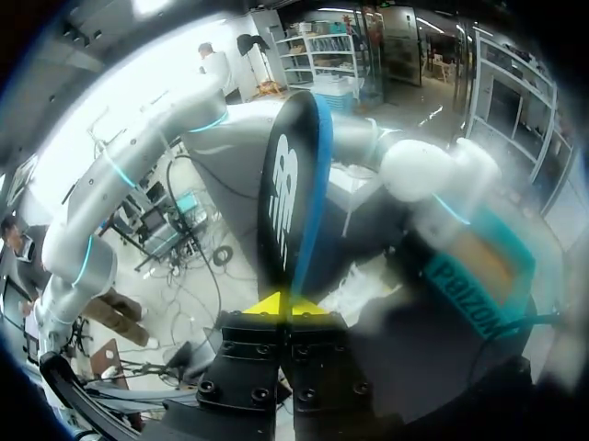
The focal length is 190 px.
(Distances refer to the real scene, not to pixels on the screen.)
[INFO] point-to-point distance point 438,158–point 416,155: 3.9cm.
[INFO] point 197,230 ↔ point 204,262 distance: 40.6cm.
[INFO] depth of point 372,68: 245.2cm.
